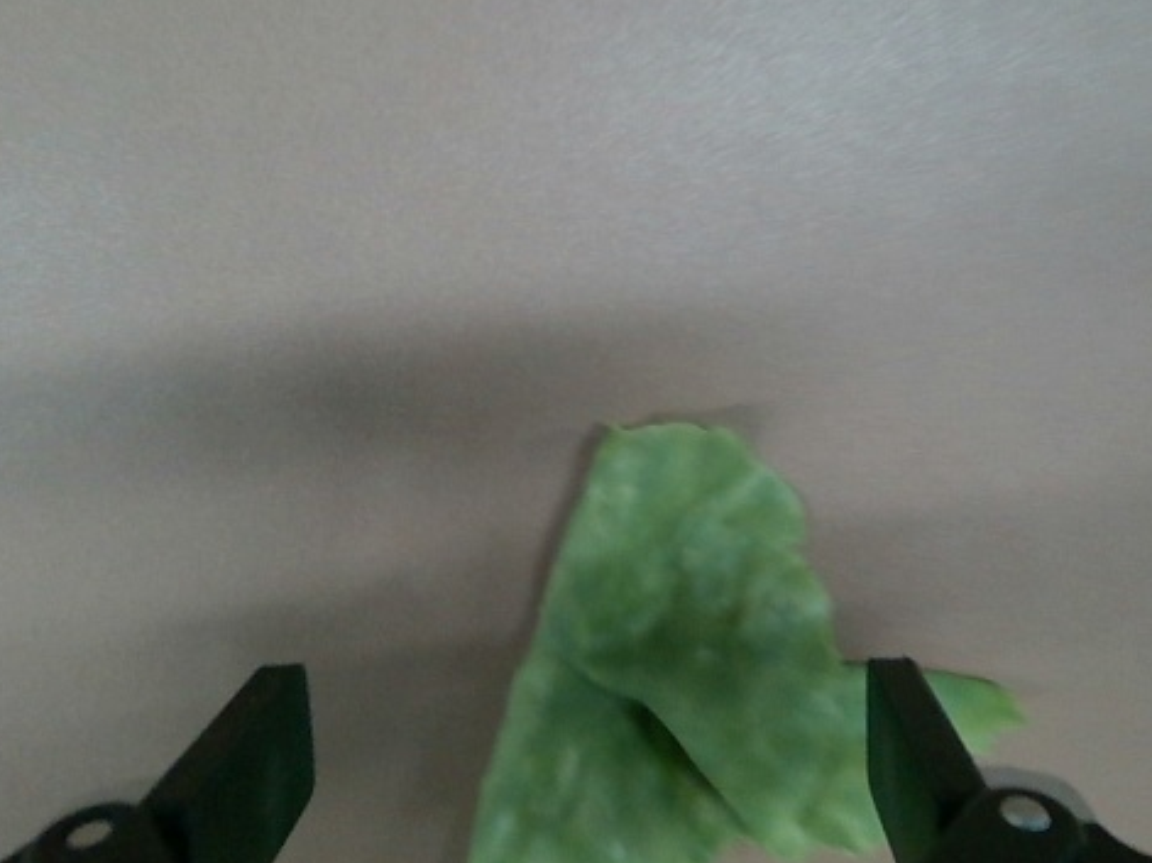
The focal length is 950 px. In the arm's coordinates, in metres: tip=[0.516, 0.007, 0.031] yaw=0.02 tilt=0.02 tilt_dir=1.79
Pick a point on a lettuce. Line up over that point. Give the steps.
Lettuce: at (673, 697)
Where the gripper would land: (601, 605)
Gap right in the image: about 0.015 m
Gap up in the image: about -0.019 m
Image right, in the arm's axes = (cos(yaw), sin(yaw)) = (cos(0.02), sin(0.02)) = (1.000, 0.020)
Image up, in the arm's axes = (-sin(yaw), cos(yaw)) = (-0.020, 1.000)
Move = gap right * image right + gap up * image up = 0.015 * (1.000, 0.020) + (-0.019) * (-0.020, 1.000) = (0.015, -0.019) m
Target = tip + move = (0.516, 0.007) + (0.015, -0.019) = (0.531, -0.012) m
Distance to move = sqrt(0.015^2 + (-0.019)^2) = 0.024 m
Lined up to begin with (within 0.02 m)? 0.024 >= 0.02, so no
